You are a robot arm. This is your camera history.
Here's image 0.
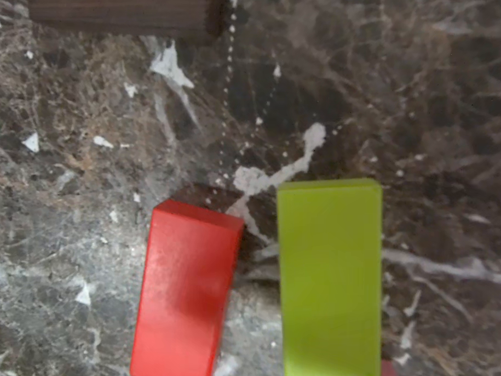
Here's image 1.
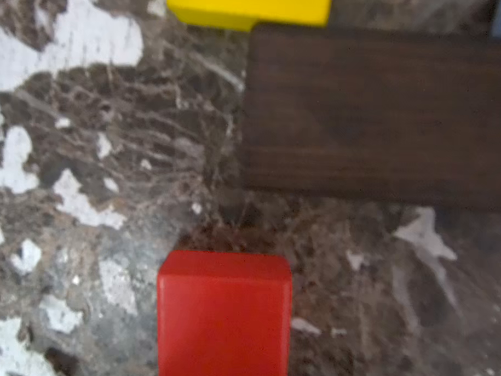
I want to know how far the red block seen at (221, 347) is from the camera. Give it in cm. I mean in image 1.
8.2

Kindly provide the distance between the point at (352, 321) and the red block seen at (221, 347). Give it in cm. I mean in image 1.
3.5

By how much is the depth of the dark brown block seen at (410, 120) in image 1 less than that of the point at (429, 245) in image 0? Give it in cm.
5.3

